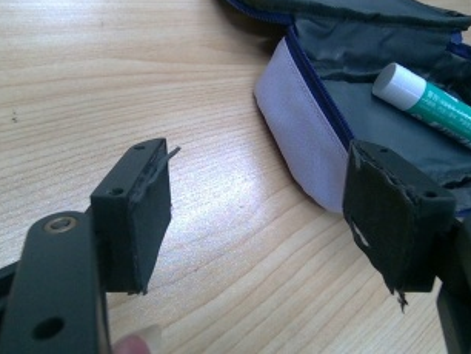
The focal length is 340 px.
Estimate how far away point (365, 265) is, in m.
0.18
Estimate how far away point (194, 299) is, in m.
0.14
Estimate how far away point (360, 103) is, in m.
0.23
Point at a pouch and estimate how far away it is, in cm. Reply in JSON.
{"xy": [360, 26], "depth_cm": 23.7}
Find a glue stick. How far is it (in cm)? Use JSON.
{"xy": [400, 88], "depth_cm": 23.0}
